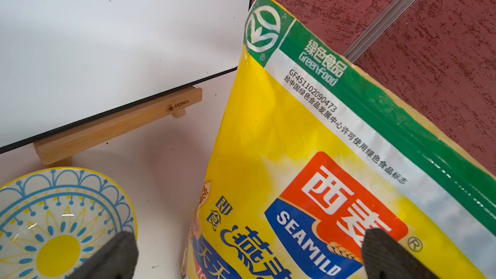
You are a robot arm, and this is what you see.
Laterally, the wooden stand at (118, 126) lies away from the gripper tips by 14.6cm left.
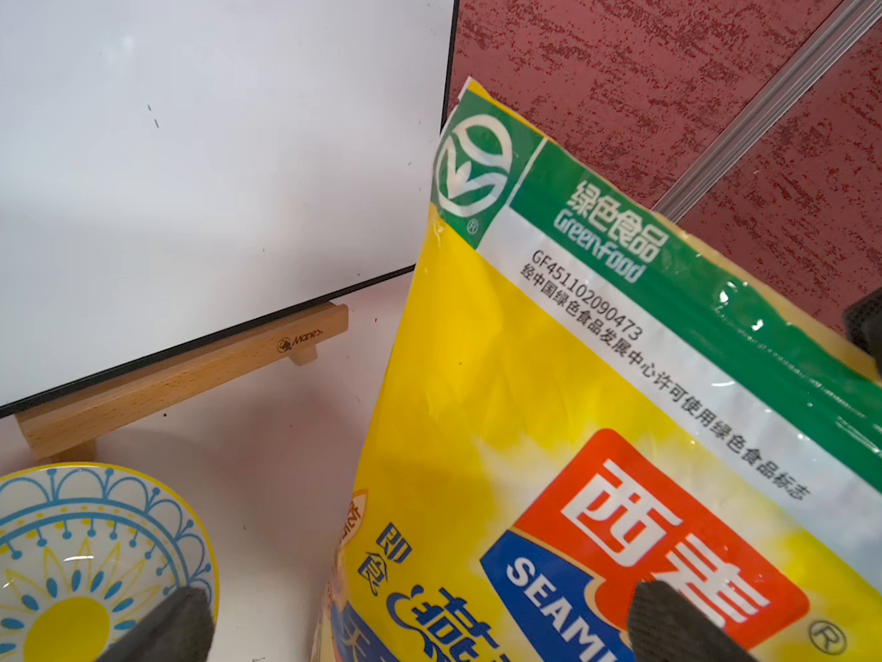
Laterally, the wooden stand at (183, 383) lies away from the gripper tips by 13.4cm left.
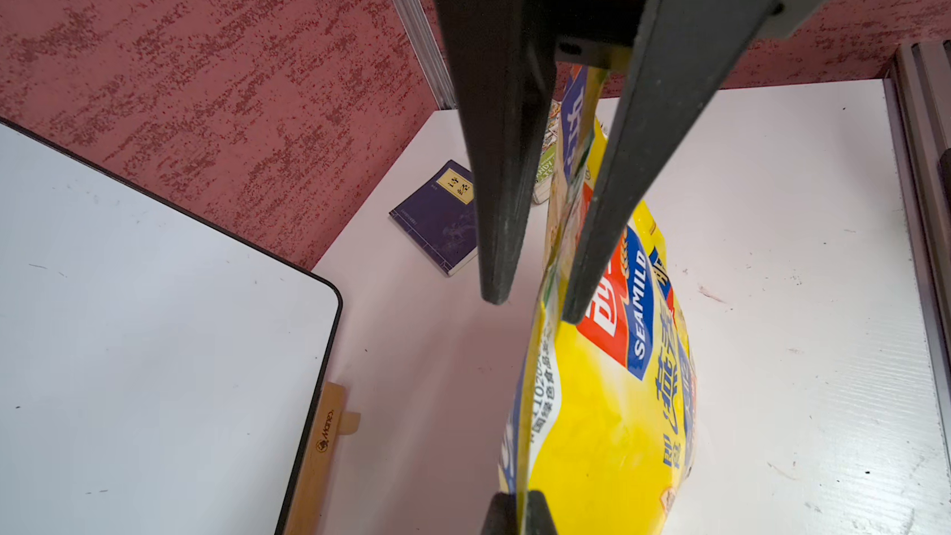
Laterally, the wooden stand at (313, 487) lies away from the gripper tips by 17.1cm left.
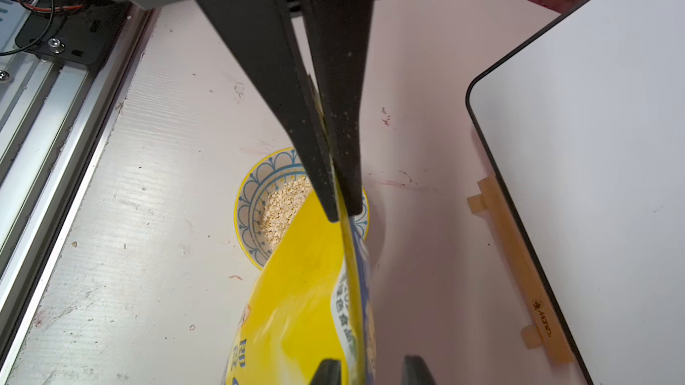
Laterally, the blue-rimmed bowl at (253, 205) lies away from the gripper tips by 10.9cm left.
